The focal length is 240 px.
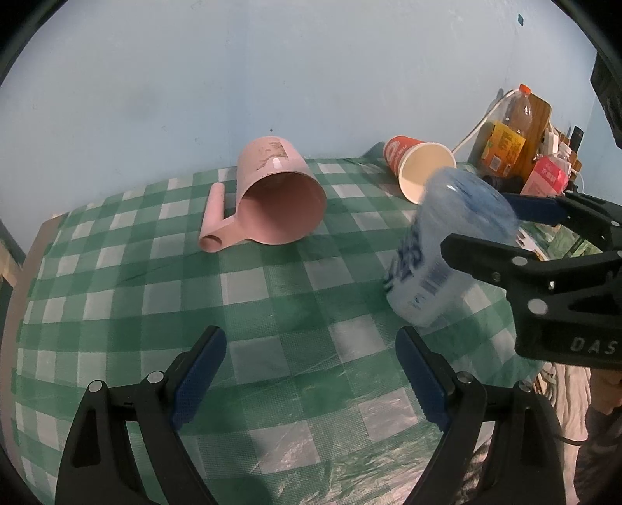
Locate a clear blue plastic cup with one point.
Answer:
[435,254]

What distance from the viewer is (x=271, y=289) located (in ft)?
0.593

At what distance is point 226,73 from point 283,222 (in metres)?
0.199

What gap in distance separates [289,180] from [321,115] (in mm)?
134

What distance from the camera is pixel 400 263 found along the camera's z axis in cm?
16.0

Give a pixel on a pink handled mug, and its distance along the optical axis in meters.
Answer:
[276, 202], 0.239 meters

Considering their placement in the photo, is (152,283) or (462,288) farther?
(152,283)

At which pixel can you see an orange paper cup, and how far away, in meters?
(420, 171), 0.301 meters

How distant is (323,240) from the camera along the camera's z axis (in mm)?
222

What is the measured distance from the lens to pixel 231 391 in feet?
0.418

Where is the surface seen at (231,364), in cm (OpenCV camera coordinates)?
(-5.0, 6.6, 13.9)

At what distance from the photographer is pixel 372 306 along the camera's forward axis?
0.592 feet

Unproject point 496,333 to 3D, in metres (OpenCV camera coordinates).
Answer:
(0.180, 0.068, 0.169)

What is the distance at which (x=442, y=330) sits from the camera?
0.556 ft

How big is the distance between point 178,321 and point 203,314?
0.021 meters

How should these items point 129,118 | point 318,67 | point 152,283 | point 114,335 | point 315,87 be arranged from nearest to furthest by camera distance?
point 114,335 < point 152,283 < point 129,118 < point 318,67 < point 315,87

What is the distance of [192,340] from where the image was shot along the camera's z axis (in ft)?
0.477

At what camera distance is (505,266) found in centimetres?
7.3

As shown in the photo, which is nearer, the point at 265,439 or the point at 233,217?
the point at 265,439

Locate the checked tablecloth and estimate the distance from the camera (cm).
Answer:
(272, 311), 16.9 cm

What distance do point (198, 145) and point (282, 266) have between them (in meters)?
0.209
